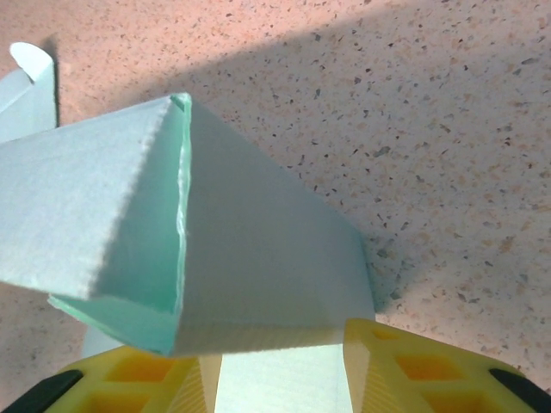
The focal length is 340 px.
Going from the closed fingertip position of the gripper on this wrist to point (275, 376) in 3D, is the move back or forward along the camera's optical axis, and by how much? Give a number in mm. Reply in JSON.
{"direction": "forward", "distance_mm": 59}

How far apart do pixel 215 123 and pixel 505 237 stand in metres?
0.110

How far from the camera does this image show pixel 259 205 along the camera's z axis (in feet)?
0.254

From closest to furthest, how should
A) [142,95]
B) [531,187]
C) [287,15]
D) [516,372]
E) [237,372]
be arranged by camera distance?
1. [516,372]
2. [531,187]
3. [237,372]
4. [287,15]
5. [142,95]

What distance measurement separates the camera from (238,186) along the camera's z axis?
7.2 cm

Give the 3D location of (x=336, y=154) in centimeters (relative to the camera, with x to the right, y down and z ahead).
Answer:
(2.8, -2.6, 15.8)

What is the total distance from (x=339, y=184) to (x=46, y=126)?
0.931 ft

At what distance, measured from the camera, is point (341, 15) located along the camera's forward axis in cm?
17.0

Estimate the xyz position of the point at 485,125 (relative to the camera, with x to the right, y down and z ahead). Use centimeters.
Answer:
(8.0, -3.3, 12.9)

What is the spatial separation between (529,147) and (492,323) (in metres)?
0.064

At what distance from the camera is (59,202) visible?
2.60 inches

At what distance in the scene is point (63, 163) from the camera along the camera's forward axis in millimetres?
73

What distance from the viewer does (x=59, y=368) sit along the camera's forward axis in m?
0.232

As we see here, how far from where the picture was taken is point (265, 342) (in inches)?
2.76

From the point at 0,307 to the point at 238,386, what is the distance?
25.3 cm

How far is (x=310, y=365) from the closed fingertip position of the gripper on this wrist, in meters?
0.063

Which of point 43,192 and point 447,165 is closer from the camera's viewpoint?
point 43,192

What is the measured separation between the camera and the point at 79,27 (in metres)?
0.307

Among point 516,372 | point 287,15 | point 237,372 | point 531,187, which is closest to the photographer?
point 516,372

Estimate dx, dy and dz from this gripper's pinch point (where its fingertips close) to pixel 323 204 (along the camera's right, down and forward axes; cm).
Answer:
(1.5, -3.7, 2.3)

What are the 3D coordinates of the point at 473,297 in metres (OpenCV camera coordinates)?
(0.071, 0.032, 0.121)

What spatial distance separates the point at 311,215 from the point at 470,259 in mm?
66

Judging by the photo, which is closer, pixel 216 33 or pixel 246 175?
pixel 246 175

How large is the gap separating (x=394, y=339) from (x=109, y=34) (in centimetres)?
31.6

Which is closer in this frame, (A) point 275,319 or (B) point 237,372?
(A) point 275,319

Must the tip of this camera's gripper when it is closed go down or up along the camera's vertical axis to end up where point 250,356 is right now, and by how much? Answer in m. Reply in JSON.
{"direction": "down", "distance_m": 0.035}

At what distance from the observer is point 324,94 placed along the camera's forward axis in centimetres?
16.7
